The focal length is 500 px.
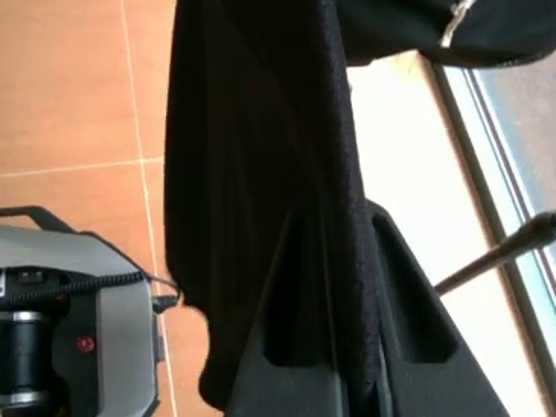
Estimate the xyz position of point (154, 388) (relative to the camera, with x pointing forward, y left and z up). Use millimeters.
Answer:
(890, 226, -330)

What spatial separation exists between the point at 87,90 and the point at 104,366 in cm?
79.2

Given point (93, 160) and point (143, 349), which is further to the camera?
point (93, 160)

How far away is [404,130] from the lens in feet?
4.679

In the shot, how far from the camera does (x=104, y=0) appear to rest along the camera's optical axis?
1477mm

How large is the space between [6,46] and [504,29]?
1.293 m

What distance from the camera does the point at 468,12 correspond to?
0.646 m

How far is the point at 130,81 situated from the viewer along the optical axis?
1.386m

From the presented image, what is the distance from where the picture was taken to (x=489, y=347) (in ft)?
4.001

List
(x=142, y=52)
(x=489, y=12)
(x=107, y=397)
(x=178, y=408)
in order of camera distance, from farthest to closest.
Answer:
(x=142, y=52) → (x=178, y=408) → (x=107, y=397) → (x=489, y=12)

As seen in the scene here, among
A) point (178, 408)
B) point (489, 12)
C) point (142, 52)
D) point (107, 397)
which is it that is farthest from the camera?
point (142, 52)

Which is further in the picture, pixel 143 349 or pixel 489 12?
pixel 143 349

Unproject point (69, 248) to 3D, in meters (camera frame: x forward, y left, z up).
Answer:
(0.971, 0.408, -0.080)

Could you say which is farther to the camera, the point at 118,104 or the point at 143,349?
the point at 118,104

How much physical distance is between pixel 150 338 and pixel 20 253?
302mm

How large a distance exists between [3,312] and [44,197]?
1.303ft

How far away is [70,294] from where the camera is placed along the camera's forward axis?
0.944 m

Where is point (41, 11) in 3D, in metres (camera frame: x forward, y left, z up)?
(1.441, 0.671, 0.559)

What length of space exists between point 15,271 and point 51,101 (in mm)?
566

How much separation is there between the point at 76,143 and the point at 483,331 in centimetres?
116.1

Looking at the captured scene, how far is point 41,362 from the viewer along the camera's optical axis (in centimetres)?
92.0

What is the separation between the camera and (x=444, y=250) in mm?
1294

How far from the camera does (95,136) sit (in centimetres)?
131.5
